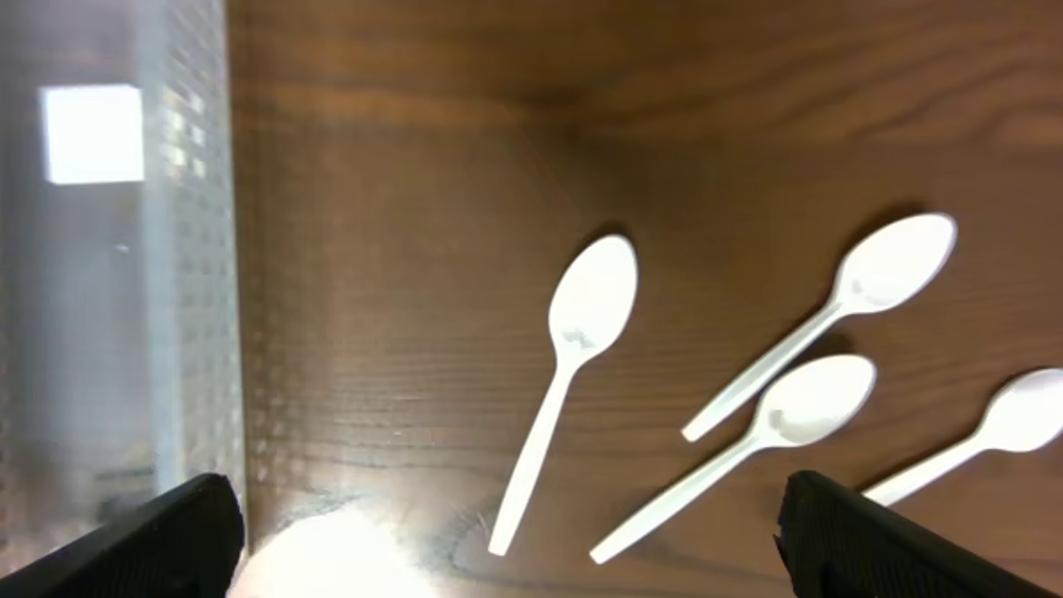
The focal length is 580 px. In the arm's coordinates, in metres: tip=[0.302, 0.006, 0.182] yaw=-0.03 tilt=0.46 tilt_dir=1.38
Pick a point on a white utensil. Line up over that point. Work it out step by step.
White utensil: at (891, 265)
Spot straight below the gripper: (469, 387)
Gap right in the image ≈ 0.219 m
Gap up in the image ≈ 0.064 m
Image right, in the arm's axes = (cos(yaw), sin(yaw)) = (cos(-0.03), sin(-0.03)) = (1.000, -0.030)
Image up, in the arm's axes = (-sin(yaw), cos(yaw)) = (0.030, 1.000)
Move = gap right × image right + gap up × image up = 0.219 × (1.000, -0.030) + 0.064 × (0.030, 1.000) = (0.221, 0.057) m
Goal = tip + move = (0.302, 0.006) + (0.221, 0.057) = (0.523, 0.063) m
Length of the move = √(0.221² + 0.057²) = 0.228 m
Lined up before moving (within 0.02 m)? 0.228 ≥ 0.02, so no
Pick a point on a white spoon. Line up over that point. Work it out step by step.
White spoon: at (813, 400)
Spot straight below the gripper: (469, 387)
Gap right in the image ≈ 0.177 m
Gap up in the image ≈ -0.007 m
Image right, in the arm's axes = (cos(yaw), sin(yaw)) = (cos(-0.03), sin(-0.03)) = (1.000, -0.030)
Image up, in the arm's axes = (-sin(yaw), cos(yaw)) = (0.030, 1.000)
Move = gap right × image right + gap up × image up = 0.177 × (1.000, -0.030) + (-0.007) × (0.030, 1.000) = (0.177, -0.012) m
Goal = tip + move = (0.302, 0.006) + (0.177, -0.012) = (0.479, -0.006) m
Length of the move = √(0.177² + (-0.012)²) = 0.177 m
Lined up before moving (within 0.02 m)? 0.177 ≥ 0.02, so no
